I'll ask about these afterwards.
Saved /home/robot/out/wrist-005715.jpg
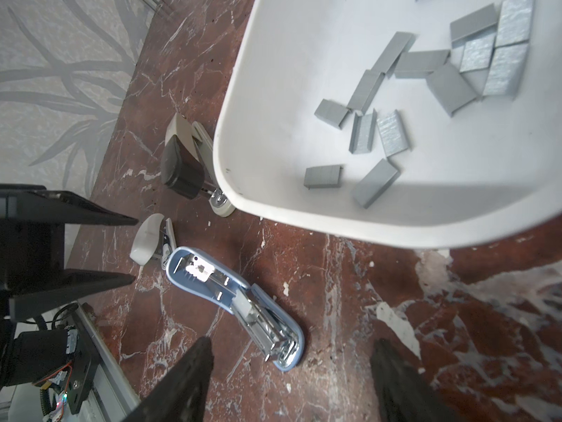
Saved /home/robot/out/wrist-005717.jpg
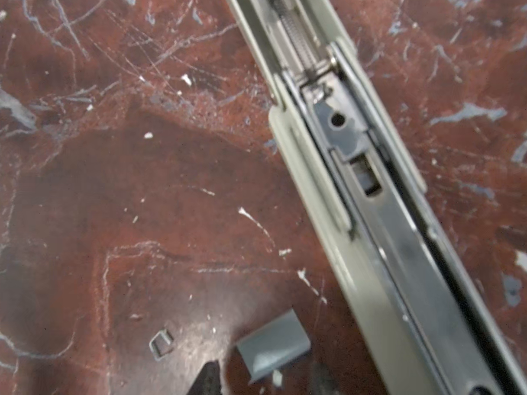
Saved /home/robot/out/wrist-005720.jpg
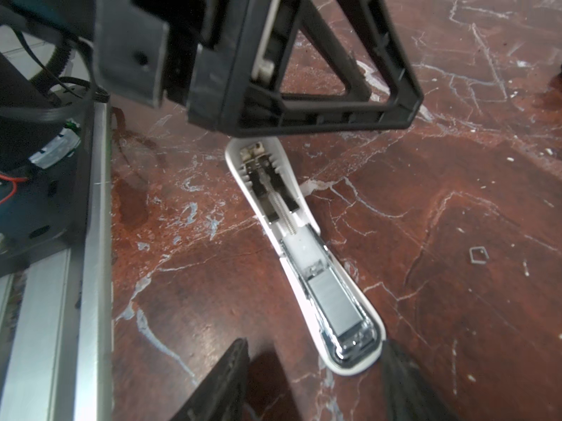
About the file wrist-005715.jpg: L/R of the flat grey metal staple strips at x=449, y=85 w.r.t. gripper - right
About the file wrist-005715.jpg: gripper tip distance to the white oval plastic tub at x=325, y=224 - 2 inches
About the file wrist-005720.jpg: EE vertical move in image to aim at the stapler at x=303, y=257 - up
